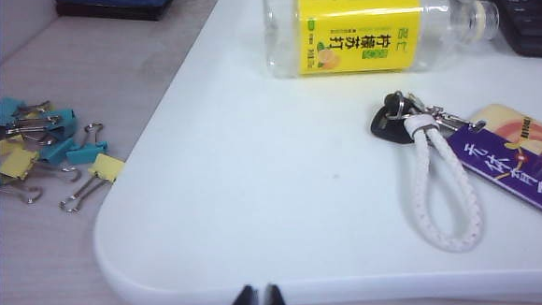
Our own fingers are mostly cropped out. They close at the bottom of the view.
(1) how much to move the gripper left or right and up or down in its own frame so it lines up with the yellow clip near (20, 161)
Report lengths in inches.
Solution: 8 inches left; 4 inches down.
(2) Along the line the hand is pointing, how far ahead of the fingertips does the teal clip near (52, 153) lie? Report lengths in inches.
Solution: 8 inches.
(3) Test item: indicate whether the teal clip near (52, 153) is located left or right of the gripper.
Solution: Left.
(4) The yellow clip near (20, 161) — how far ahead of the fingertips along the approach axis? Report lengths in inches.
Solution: 8 inches.
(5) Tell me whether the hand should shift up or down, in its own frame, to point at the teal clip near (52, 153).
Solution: Down.
